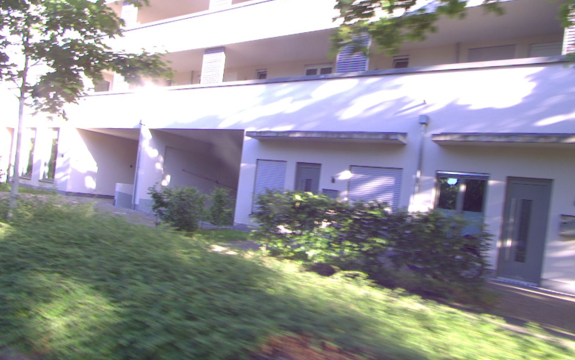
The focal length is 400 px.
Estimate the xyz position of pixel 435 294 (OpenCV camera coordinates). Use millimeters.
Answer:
(2587, 1908, 6616)

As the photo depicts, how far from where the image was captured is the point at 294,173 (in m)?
13.4

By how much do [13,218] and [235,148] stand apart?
14.4 m

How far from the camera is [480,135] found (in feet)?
32.5

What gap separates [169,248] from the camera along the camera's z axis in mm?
4816

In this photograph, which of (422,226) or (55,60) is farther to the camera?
(55,60)

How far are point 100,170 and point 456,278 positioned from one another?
72.5 feet

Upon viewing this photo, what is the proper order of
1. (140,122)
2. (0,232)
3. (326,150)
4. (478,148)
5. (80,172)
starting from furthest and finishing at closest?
1. (80,172)
2. (140,122)
3. (326,150)
4. (478,148)
5. (0,232)

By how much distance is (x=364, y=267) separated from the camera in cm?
760

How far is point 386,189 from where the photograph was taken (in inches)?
449

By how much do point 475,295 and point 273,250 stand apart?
192 inches

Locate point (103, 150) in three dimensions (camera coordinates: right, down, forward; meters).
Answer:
(-10.38, -1.55, 23.95)

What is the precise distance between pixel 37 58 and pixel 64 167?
668 inches

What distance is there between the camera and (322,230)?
8.10m

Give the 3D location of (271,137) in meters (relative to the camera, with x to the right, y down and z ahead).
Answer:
(-0.50, -1.32, 13.32)

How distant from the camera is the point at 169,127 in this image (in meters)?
17.7

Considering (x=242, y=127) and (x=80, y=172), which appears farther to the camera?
(x=80, y=172)

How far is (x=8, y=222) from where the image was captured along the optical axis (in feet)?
22.0

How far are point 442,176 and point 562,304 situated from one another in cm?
433

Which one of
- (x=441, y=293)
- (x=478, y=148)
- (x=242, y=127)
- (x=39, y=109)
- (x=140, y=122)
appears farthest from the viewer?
(x=140, y=122)

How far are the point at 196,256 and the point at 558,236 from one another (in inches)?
326

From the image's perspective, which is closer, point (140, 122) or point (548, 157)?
point (548, 157)

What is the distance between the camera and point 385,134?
11.5 meters
